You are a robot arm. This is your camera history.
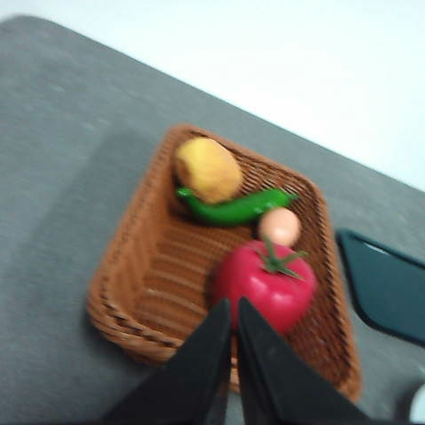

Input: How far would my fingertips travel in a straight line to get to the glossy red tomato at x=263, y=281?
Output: approx. 0.175 m
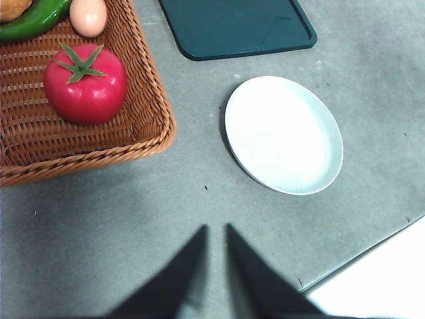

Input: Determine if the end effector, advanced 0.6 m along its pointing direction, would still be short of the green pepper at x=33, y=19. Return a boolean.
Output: false
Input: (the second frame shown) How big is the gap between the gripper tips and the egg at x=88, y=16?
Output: approx. 0.344 m
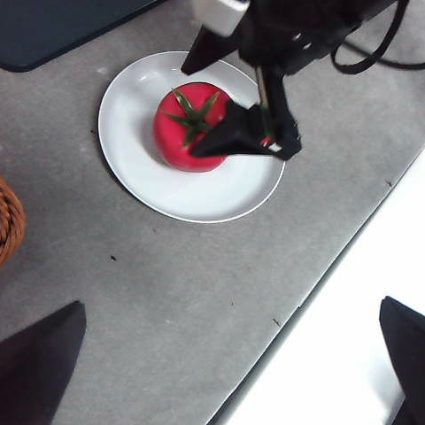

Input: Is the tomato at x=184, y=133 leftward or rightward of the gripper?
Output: left
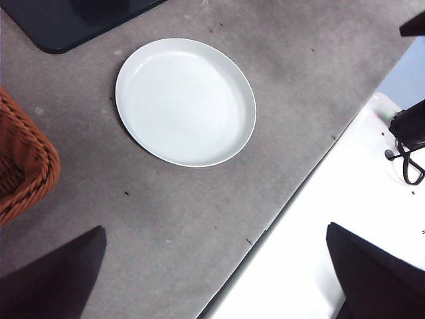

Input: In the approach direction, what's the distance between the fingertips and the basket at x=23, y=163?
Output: approx. 0.178 m
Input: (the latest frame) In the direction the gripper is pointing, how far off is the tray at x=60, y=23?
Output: approx. 0.314 m
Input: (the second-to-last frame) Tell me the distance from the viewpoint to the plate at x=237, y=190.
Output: approx. 0.405 m
